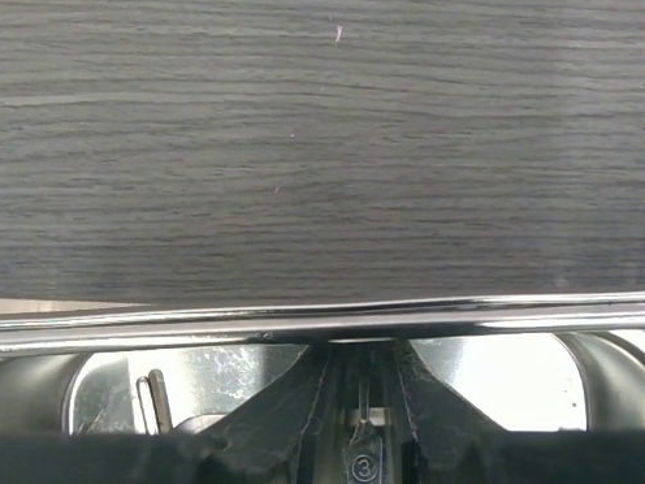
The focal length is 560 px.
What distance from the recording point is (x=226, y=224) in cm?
16.2

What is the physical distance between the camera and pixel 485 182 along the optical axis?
0.154m

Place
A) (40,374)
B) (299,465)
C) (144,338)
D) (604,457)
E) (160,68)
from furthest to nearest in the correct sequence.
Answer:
1. (160,68)
2. (40,374)
3. (144,338)
4. (299,465)
5. (604,457)

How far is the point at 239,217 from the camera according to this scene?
0.162 m

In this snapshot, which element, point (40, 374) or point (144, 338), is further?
point (40, 374)

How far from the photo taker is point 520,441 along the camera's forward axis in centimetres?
3.3

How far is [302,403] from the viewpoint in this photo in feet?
0.302

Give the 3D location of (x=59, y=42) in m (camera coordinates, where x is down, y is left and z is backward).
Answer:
(-0.056, 0.073, -0.167)

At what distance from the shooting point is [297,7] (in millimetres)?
160

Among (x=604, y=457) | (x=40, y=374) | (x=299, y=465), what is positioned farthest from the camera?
(x=40, y=374)

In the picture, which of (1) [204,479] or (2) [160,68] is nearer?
(1) [204,479]

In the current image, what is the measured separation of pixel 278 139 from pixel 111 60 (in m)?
0.052

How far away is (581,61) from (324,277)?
0.093 metres

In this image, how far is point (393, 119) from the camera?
0.157m

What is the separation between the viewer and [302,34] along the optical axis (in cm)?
16.0

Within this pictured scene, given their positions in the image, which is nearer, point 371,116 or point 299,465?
point 299,465

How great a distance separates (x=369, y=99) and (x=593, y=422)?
0.350ft

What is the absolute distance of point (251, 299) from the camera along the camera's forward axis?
0.161 metres

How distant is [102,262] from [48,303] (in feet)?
0.065

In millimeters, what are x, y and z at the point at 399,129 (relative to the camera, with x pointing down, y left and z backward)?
(-31, -22, -157)

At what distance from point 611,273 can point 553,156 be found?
0.120 ft

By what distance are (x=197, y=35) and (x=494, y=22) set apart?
0.270 ft

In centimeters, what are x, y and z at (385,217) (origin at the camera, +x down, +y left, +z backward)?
(-0.7, -1.8, -15.7)
